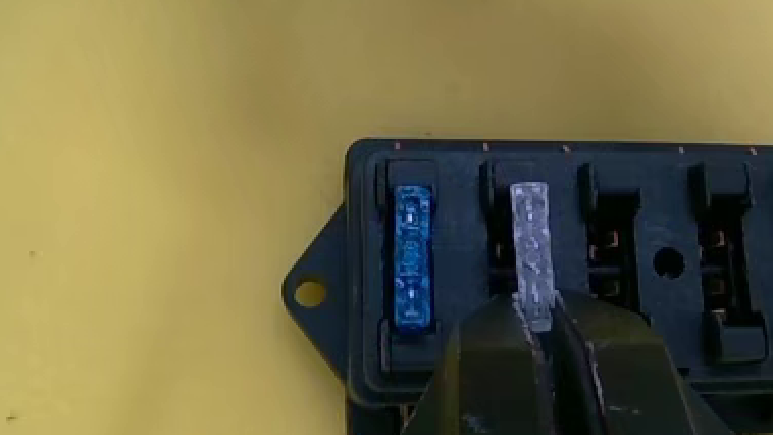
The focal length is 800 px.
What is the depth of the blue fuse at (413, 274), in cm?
11.3
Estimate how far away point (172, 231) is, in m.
0.13
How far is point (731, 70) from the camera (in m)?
0.16
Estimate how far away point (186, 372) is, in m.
0.13
